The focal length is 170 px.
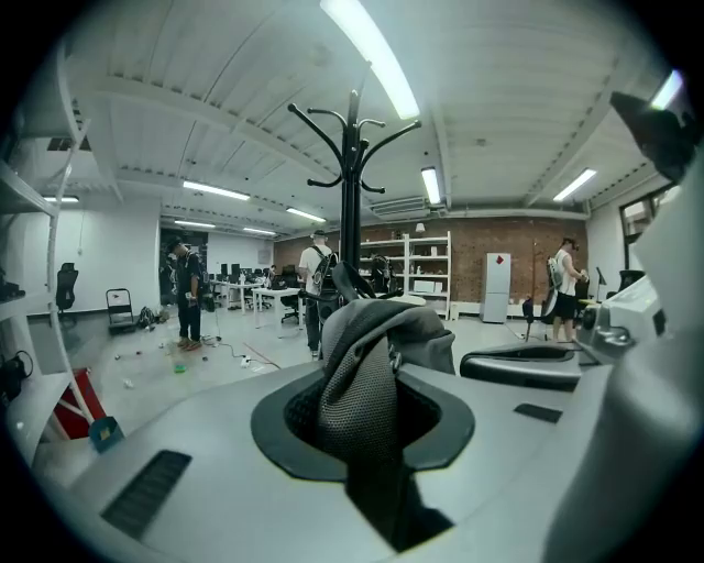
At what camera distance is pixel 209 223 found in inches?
141.55

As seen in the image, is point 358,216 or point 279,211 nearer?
point 358,216

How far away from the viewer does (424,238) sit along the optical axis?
11.084ft

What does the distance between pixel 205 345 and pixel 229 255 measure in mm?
3267

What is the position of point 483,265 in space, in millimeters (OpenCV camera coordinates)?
(2826, -325, 3104)

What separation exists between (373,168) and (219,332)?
146.74 inches

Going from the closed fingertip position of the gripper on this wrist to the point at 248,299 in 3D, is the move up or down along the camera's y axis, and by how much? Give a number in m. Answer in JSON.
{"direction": "down", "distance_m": 0.449}

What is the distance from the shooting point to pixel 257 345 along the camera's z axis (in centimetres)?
202.9

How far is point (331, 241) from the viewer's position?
4.543m

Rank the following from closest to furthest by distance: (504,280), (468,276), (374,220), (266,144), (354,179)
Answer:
(354,179) < (266,144) < (504,280) < (468,276) < (374,220)

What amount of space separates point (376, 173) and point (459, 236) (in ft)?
7.583

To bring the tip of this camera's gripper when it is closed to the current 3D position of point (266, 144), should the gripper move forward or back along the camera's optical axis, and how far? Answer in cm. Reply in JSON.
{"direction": "forward", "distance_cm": 140.0}

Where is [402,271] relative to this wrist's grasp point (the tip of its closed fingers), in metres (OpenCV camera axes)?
(1.062, -0.264, 3.553)

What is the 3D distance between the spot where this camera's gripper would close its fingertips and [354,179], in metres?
0.413

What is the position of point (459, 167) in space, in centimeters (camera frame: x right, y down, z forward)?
(163.6, -177.0, 204.7)

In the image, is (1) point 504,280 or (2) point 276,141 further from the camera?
(1) point 504,280

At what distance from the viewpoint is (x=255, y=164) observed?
200.8 centimetres

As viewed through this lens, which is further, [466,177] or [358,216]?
[466,177]

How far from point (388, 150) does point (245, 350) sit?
3306mm

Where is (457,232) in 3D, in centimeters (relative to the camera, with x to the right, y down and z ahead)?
(232.1, -108.7, 334.3)

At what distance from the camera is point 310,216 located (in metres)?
3.741

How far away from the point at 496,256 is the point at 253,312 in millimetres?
5443

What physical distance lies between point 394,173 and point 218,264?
5.129 m

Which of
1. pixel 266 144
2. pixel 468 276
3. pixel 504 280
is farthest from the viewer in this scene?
pixel 468 276

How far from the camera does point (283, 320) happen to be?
3.214 metres

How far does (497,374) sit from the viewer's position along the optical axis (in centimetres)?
8.1

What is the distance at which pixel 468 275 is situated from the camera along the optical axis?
3.306m
